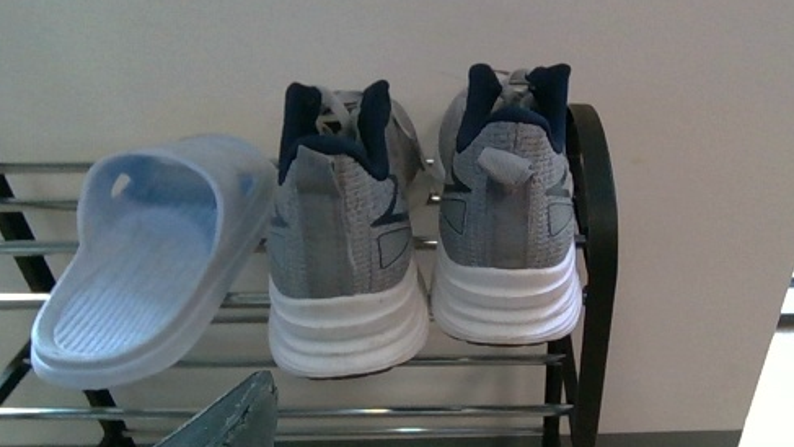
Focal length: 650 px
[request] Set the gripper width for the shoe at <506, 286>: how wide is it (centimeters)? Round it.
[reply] 7 cm.
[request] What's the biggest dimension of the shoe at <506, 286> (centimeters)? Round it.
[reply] 13 cm.
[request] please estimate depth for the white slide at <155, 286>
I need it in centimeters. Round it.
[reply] 35 cm.
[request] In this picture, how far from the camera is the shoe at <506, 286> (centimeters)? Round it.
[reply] 31 cm.
